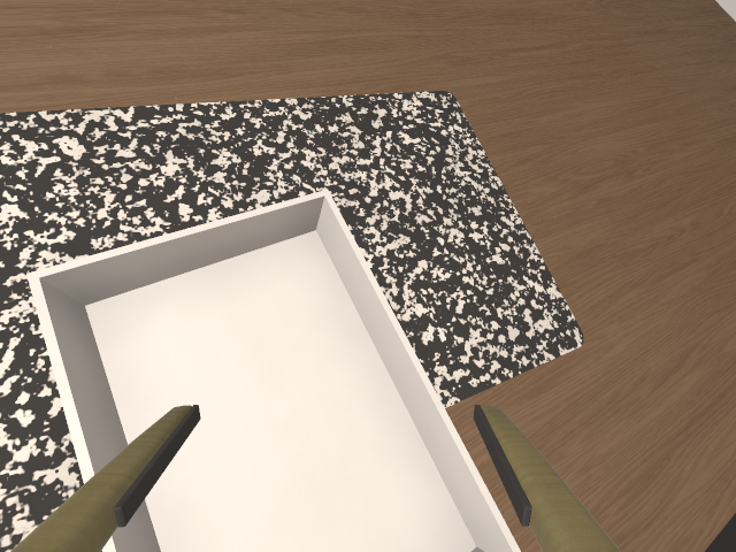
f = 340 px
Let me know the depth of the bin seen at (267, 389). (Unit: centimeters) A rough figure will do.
approximately 23 cm
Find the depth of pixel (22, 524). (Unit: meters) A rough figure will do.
approximately 0.18 m
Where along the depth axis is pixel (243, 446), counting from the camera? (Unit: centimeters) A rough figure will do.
approximately 22 cm
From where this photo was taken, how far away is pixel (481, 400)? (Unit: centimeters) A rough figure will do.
approximately 28 cm
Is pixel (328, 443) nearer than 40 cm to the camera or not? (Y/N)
Y
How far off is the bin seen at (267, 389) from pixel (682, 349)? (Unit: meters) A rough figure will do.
approximately 0.41 m
